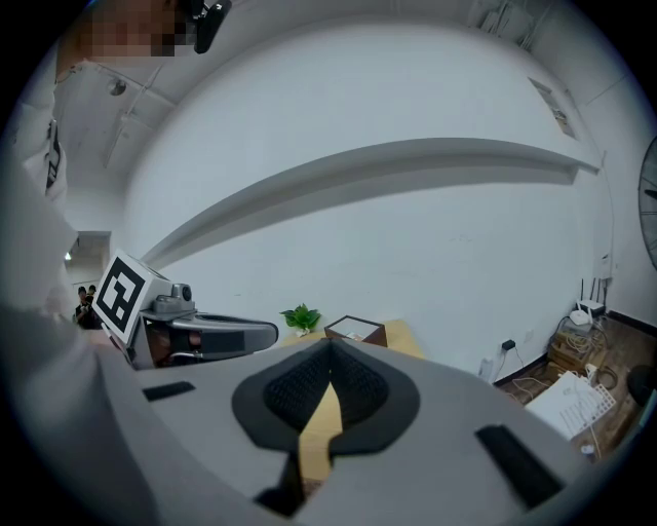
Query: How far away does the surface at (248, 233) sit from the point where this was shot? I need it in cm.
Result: 84.8 cm
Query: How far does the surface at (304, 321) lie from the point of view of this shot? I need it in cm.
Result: 76.2 cm
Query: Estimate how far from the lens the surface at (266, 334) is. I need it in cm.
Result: 14.0 cm
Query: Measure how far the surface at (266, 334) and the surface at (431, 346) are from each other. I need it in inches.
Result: 35.0 in
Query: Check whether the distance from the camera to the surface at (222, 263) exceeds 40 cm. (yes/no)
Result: yes
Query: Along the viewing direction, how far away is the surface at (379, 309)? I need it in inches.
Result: 28.4 in
